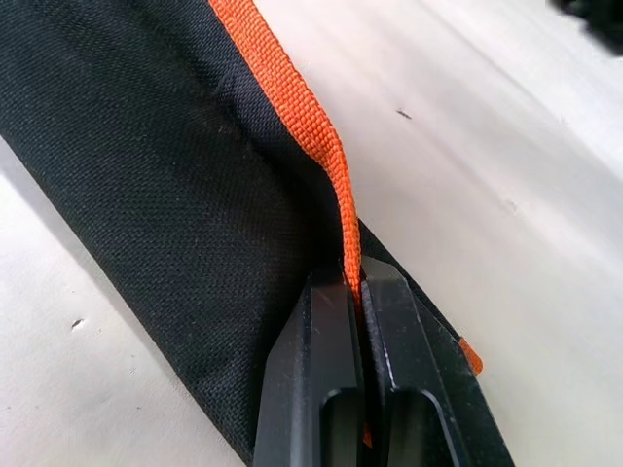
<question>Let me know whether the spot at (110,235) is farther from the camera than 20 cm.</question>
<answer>No</answer>
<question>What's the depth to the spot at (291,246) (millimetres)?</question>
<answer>Roughly 90 mm</answer>
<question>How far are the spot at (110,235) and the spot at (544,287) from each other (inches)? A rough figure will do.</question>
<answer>Roughly 5 in</answer>
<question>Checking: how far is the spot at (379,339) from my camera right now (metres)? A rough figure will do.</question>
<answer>Roughly 0.06 m</answer>
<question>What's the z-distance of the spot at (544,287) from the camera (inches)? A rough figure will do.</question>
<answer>Roughly 5 in</answer>
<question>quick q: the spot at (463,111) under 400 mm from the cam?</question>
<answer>Yes</answer>
